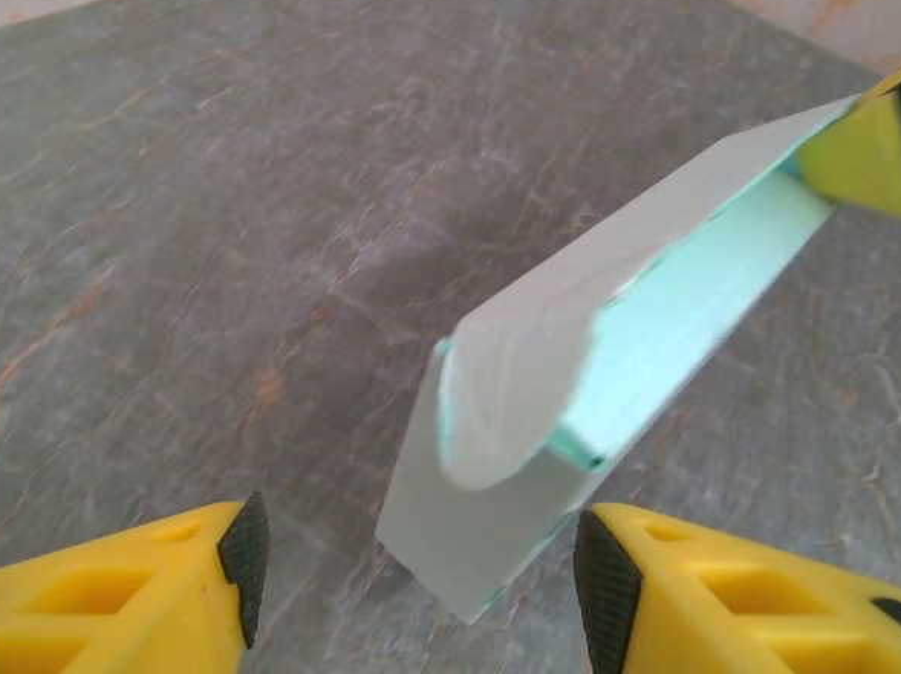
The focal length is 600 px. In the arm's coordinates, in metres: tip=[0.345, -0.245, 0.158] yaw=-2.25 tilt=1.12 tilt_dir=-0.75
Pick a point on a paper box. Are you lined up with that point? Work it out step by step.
Paper box: at (554, 375)
Spot straight below the gripper: (365, 665)
Offset right in the picture ≈ 0.023 m
Offset up in the picture ≈ 0.026 m
Picture right, in the arm's axes = (cos(yaw), sin(yaw)) = (cos(-2.25), sin(-2.25)) = (-0.628, -0.778)
Picture up, in the arm's axes = (-sin(yaw), cos(yaw)) = (0.778, -0.628)
Move = offset right · picture right + offset up · picture up = 0.023 · (-0.628, -0.778) + 0.026 · (0.778, -0.628) = (0.006, -0.034) m
Goal = tip + move = (0.345, -0.245) + (0.006, -0.034) = (0.351, -0.279) m
Length of the move = √(0.006² + (-0.034)²) = 0.035 m
Lined up (within 0.02 m)? 0.035 ≥ 0.02, so no
